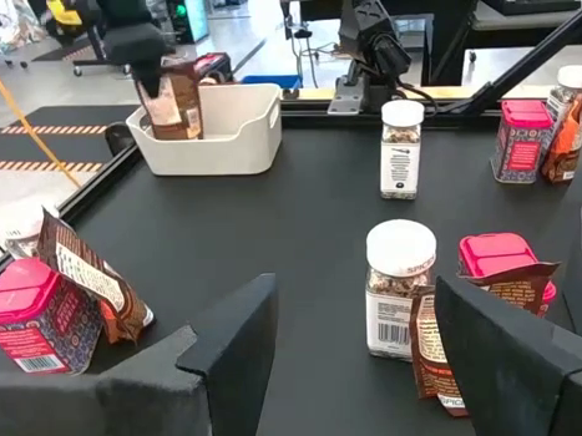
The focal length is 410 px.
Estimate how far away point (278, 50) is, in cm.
393.8
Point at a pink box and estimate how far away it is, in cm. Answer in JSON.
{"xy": [36, 313], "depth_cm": 28.0}
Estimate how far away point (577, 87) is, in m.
0.47
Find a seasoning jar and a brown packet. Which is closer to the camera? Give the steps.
Seasoning jar: pixel (403, 242), depth ≈ 26.5 cm
Brown packet: pixel (67, 254), depth ≈ 30.1 cm
Compare the depths: 26.5 < 30.1
Closer to the camera: seasoning jar
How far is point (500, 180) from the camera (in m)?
0.50
